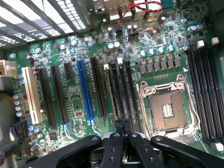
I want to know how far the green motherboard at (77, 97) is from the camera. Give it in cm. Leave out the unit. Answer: 21.4
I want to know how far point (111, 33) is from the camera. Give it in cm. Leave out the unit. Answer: 21.0
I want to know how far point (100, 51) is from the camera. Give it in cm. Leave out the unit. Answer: 21.2
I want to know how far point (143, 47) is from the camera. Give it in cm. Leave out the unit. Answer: 20.8
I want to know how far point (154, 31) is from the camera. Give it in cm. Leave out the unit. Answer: 19.6
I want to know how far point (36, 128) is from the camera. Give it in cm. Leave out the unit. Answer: 20.9
